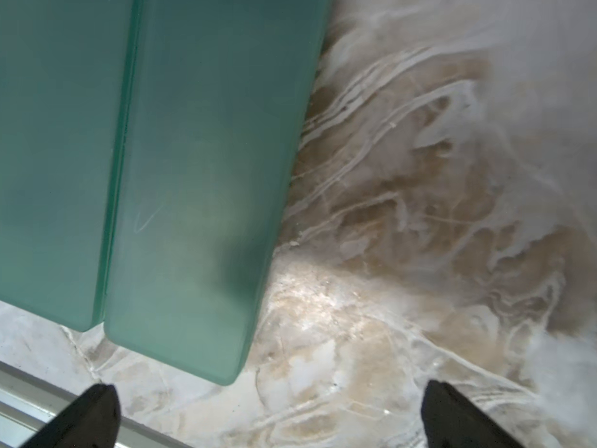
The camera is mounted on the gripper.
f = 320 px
How much distance separates the camera from the spot at pixel 432,0 in centimeters?
13.0

What's the z-distance of the spot at pixel 568,399 from the camera in centimeters?
15.6

Please report the distance between the lens and the spot at pixel 517,444. [centimeters]
7.6

How far into the scene is the spot at pixel 510,387, counting from the camera in centimeters?
15.8

